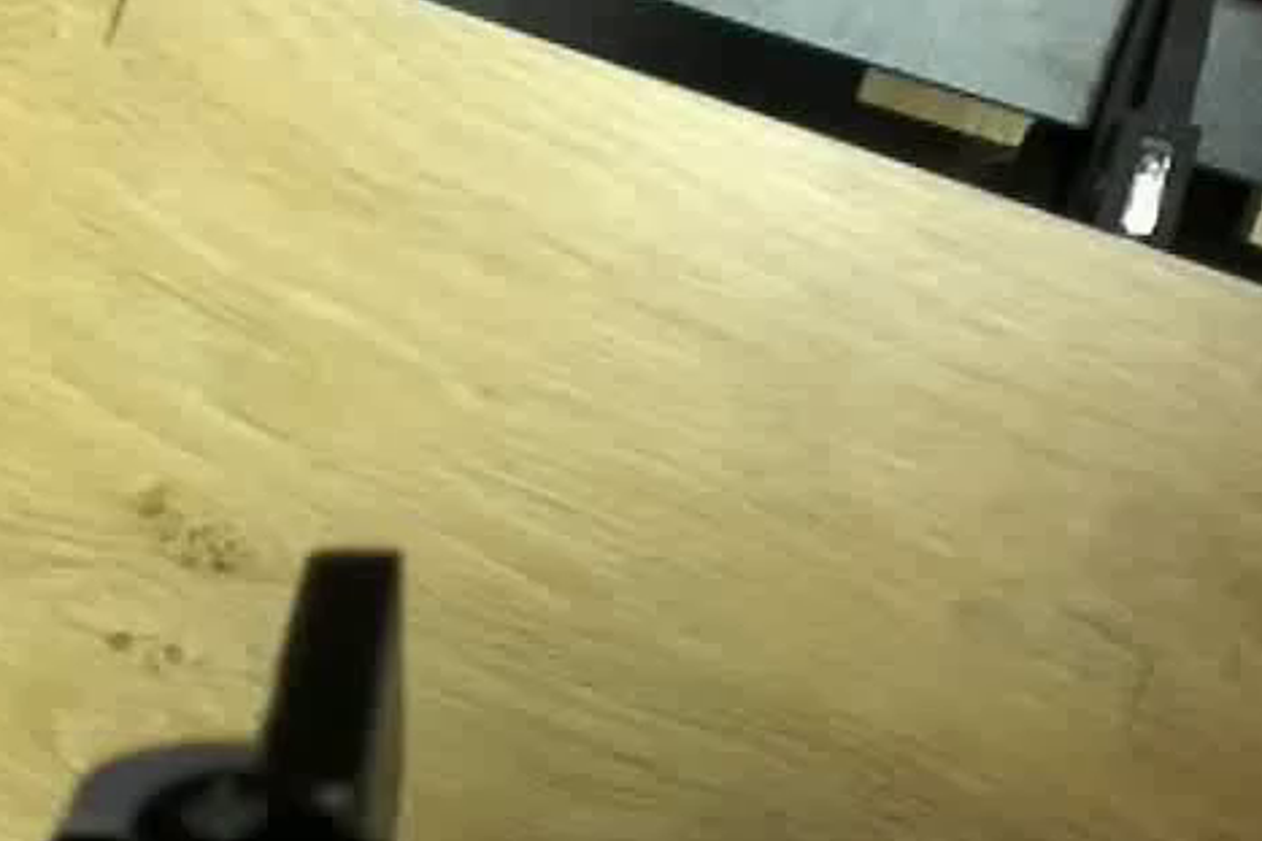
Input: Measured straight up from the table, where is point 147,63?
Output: 0.0 cm.
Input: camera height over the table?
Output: 38.7 cm.
